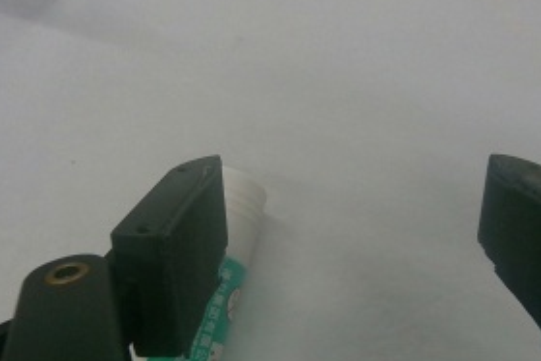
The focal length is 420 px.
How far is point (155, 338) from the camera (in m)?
0.072
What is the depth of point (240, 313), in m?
0.130
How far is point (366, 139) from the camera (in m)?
0.161
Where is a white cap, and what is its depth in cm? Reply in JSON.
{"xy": [246, 195], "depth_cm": 12.7}
